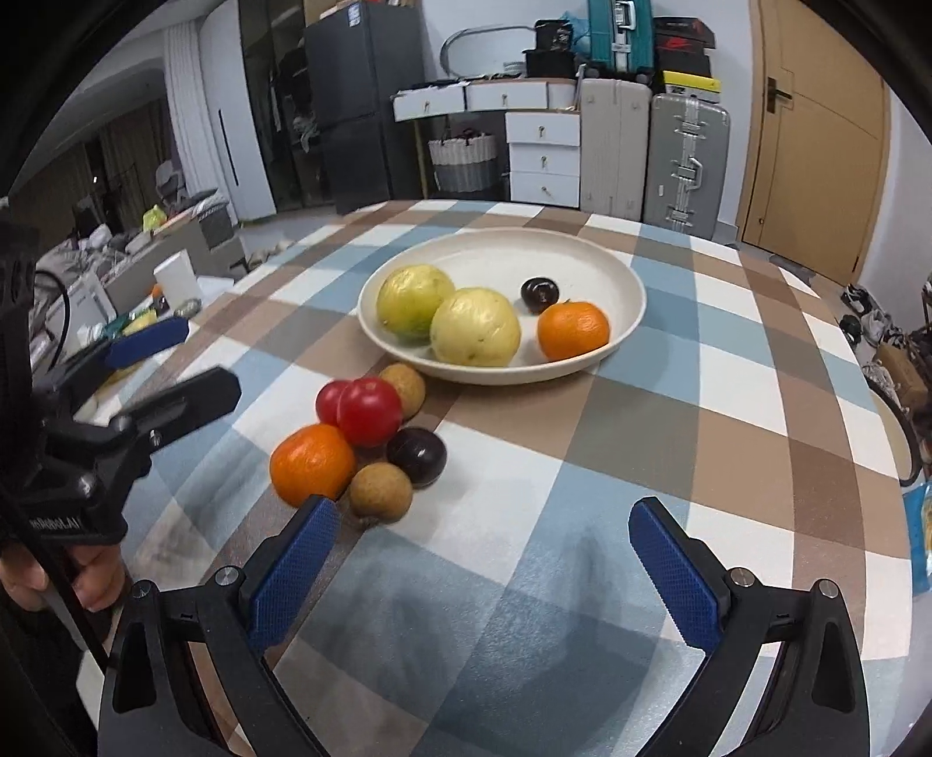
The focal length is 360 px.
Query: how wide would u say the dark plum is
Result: 2.6 centimetres
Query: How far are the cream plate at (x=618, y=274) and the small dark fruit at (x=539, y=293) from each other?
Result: 7.2 centimetres
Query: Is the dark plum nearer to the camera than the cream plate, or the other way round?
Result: the dark plum
